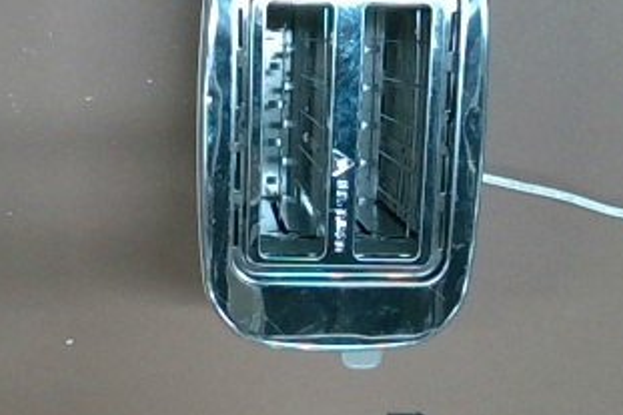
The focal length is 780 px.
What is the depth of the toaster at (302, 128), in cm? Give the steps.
Physical size ≈ 15.4 cm
Edges: (199, 126), (483, 134)
Size in pixels = √((483 − 199)² + (134 − 126)²) = 284 px
Depth = focal length × physical size ÷ size in pixels = 780 × 15.4 ÷ 284 = 42.3 cm
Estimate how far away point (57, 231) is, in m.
0.607
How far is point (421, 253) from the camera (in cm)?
43.1
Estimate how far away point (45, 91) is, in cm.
59.1
